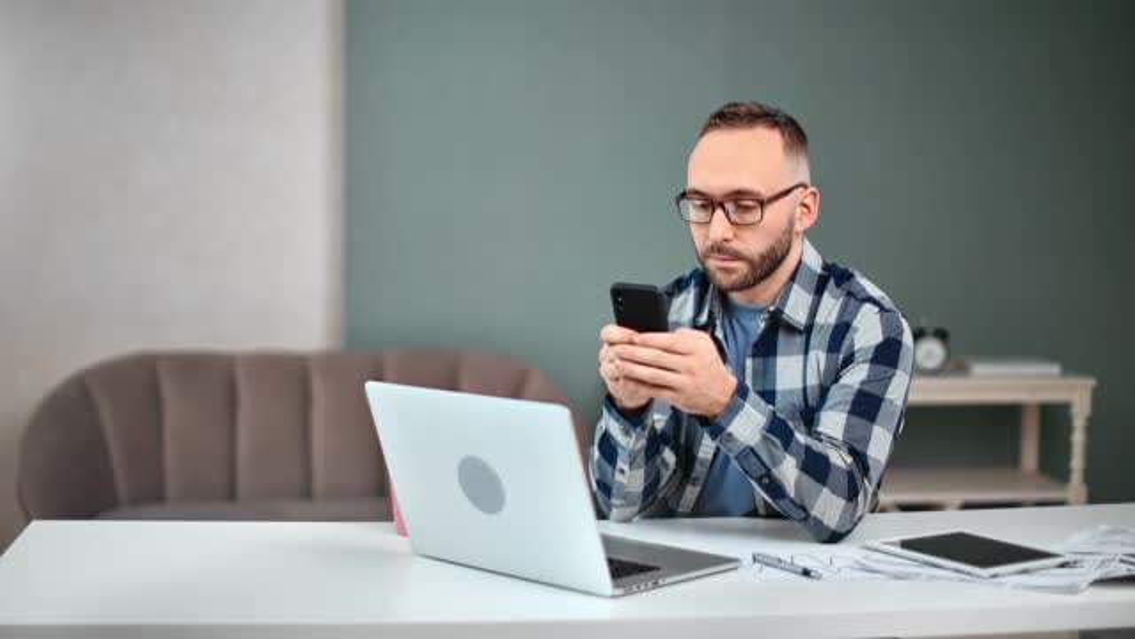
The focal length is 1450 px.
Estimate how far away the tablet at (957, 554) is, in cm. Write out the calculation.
Endpoints: (870, 545), (1067, 560)
True size ≈ 28.3 cm
Apparent size = √((1067 - 870)² + (560 - 545)²) = 198 px
Depth = focal length × true size / apparent size = 1450 × 28.3 / 198 = 207.2 cm
